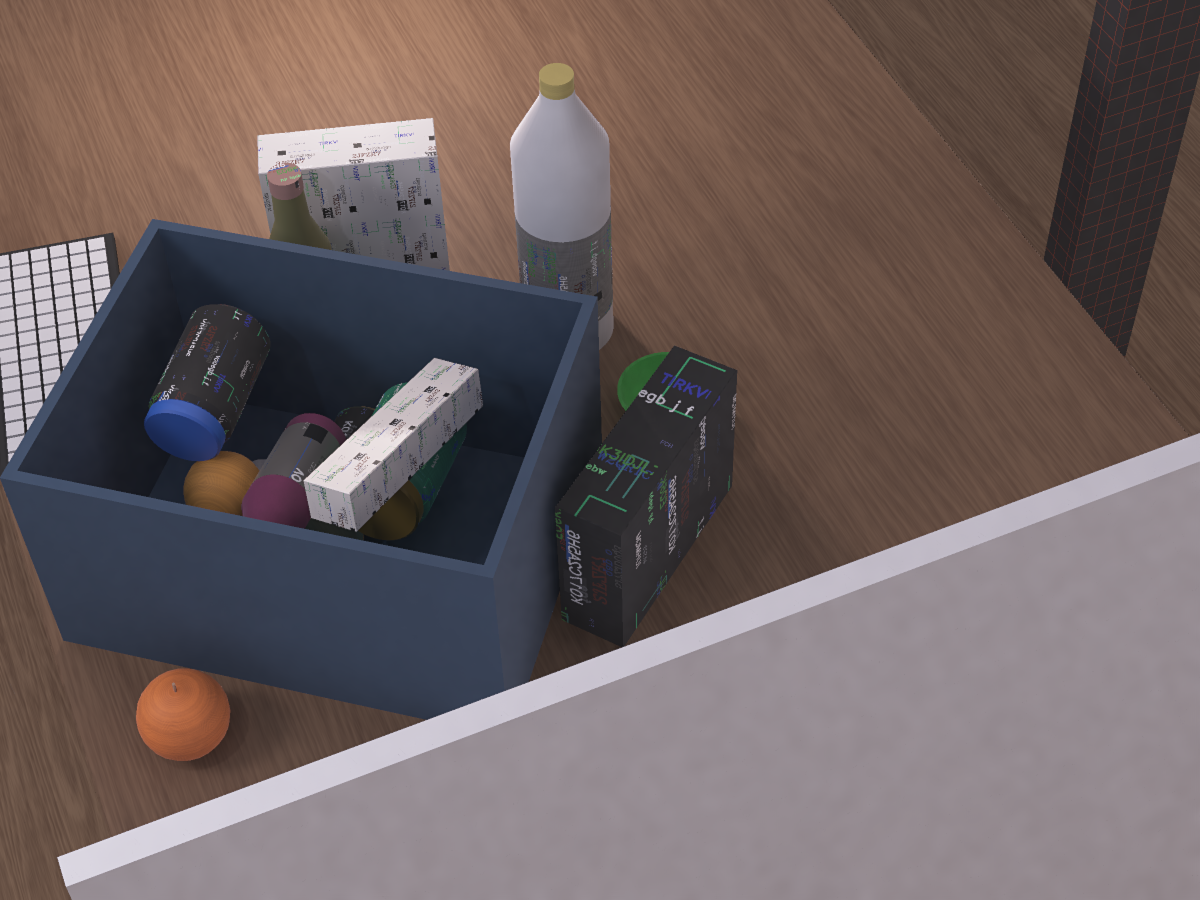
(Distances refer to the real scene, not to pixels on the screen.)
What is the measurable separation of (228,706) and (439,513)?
0.28 meters

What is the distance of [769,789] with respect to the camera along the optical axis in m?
1.37

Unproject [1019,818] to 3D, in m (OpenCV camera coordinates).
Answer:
(0.329, 0.289, 1.582)

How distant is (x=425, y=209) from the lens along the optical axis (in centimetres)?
186.8

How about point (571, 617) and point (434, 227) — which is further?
point (434, 227)

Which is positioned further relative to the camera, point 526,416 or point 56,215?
point 56,215

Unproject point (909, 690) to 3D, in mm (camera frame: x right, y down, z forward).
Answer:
(208, 162, 1353)

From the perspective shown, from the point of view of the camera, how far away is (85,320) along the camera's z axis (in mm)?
1957

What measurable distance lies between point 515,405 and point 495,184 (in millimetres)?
381

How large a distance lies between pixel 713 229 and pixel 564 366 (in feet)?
1.53

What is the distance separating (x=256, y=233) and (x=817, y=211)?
22.54 inches

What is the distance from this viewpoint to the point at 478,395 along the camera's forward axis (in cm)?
171.3

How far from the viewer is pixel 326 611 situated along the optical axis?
5.198 ft

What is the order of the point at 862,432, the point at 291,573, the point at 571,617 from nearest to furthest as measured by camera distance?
the point at 291,573 < the point at 571,617 < the point at 862,432

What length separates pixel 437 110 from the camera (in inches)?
85.45

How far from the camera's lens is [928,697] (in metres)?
1.37

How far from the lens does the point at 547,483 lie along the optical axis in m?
1.62
